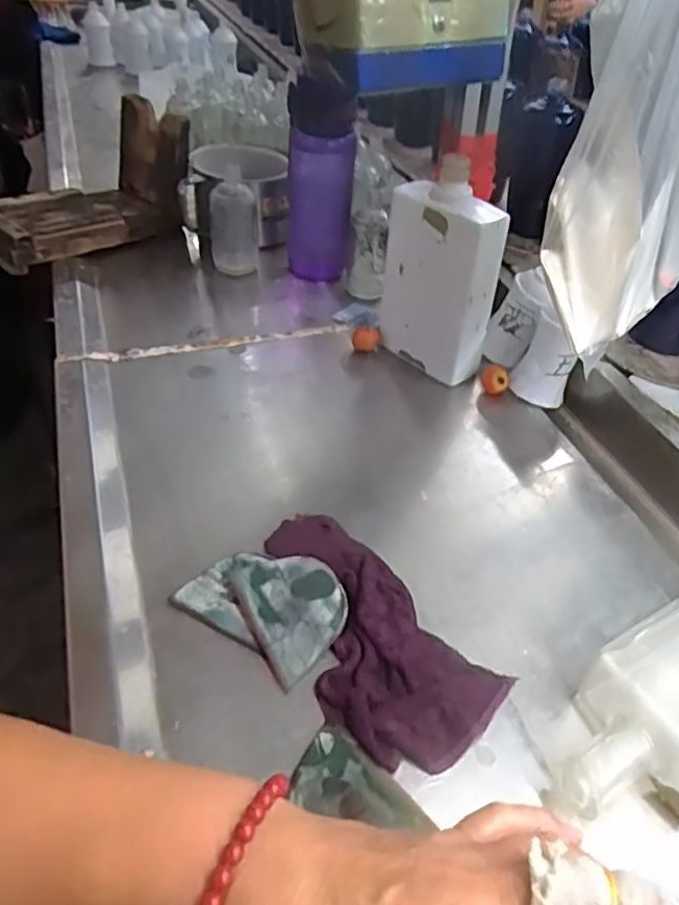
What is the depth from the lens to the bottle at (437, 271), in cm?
63.6
